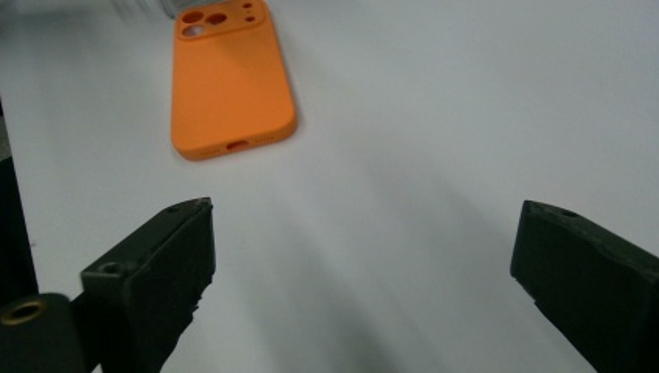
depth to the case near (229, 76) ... 8.7 inches.
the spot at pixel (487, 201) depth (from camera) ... 6.6 inches.
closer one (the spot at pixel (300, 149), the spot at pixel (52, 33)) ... The spot at pixel (300, 149).
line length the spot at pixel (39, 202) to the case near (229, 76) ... 5.3 inches.
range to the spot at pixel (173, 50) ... 9.6 inches.
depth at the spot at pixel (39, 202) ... 7.7 inches.
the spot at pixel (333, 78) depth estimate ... 9.0 inches.
